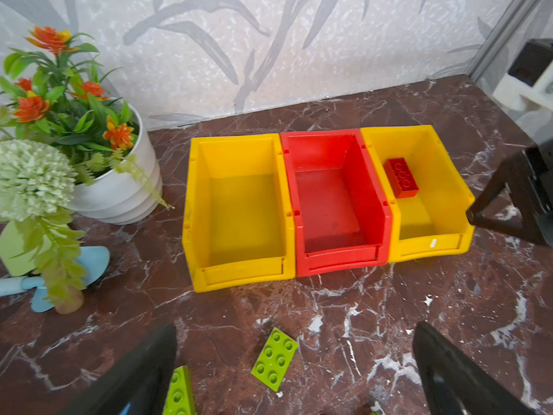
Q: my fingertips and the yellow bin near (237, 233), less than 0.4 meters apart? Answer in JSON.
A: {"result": true}
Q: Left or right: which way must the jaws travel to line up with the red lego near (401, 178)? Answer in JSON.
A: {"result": "right"}
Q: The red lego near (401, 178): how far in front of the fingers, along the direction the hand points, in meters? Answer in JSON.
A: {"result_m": 0.300}
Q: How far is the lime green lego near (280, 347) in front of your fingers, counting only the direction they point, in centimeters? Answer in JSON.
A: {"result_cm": 10.9}
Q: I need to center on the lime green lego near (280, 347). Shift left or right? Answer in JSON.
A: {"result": "left"}
